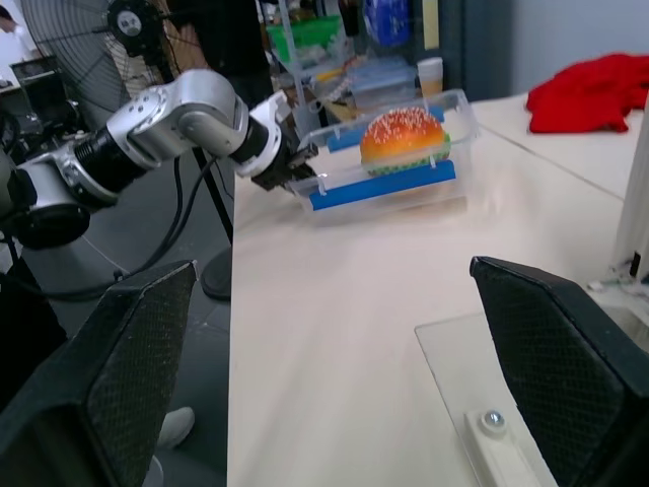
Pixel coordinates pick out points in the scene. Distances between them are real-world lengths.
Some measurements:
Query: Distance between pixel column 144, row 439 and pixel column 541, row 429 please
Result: Around 72 mm.
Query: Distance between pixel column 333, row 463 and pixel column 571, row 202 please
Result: Around 335 mm.
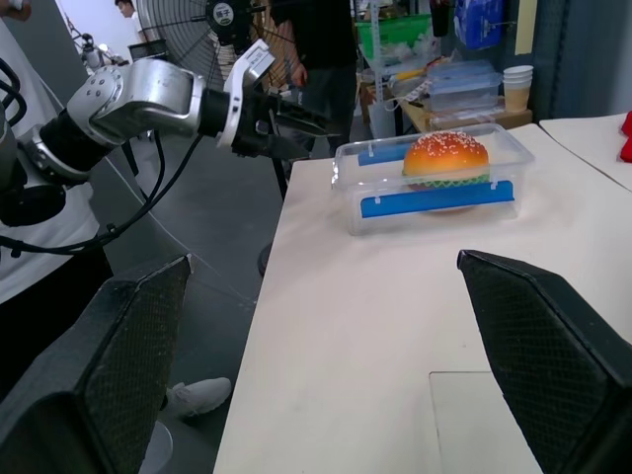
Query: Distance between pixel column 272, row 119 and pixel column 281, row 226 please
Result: Around 132 mm.
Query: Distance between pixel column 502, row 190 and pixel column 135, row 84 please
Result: Around 353 mm.
